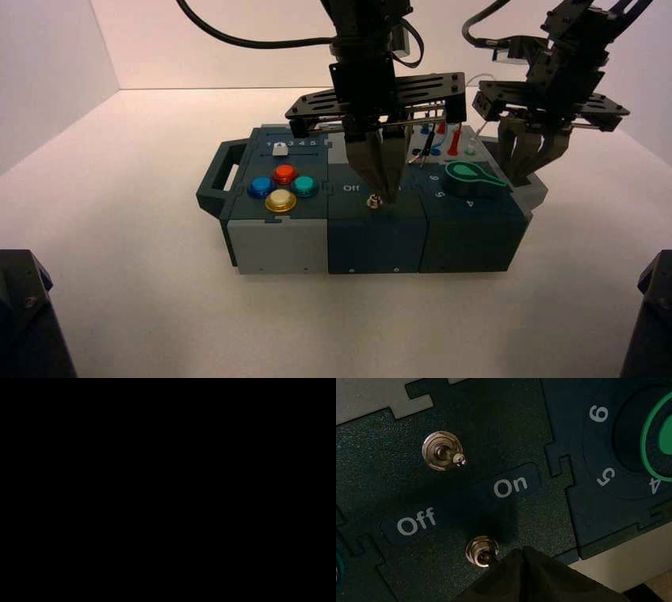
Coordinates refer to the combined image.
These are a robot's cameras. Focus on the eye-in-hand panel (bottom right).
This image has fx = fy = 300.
What would you say the width of the bottom switch @ (482, 551) is? Around 1.6 centimeters
Depth of the bottom switch @ (482, 551) from the viewer? Around 14.6 centimeters
